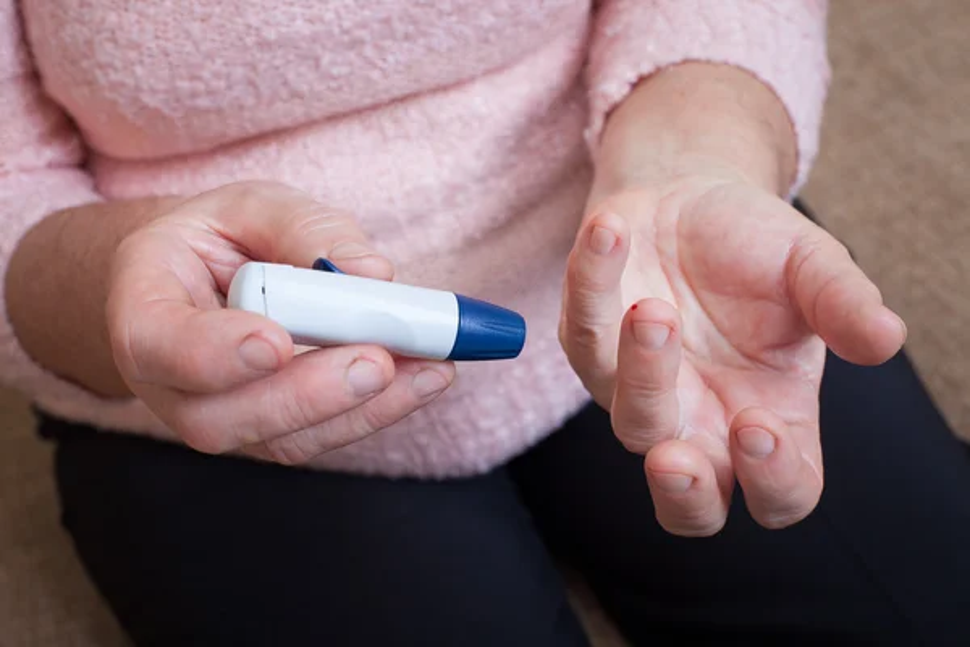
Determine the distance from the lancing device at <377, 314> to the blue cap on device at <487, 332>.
3.9 cm
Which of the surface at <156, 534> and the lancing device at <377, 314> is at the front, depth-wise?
The lancing device at <377, 314>
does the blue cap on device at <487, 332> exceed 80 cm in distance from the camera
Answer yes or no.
No
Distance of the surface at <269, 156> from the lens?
53.2 cm
